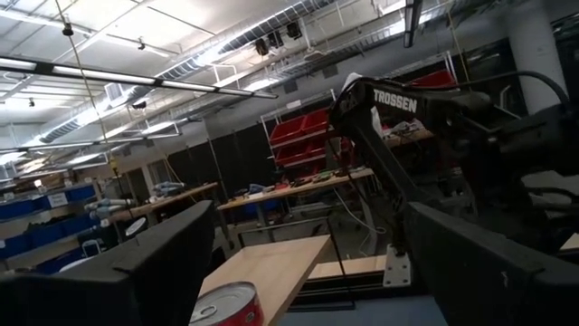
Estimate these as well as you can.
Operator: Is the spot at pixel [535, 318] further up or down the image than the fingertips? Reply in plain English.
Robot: In the image, the spot at pixel [535, 318] appears further down.
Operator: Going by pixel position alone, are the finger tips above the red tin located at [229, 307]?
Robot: Yes.
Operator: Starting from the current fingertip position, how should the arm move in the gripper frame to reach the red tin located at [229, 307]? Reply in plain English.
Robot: 79 mm left, 199 mm down and 150 mm forward, relative to the hand.
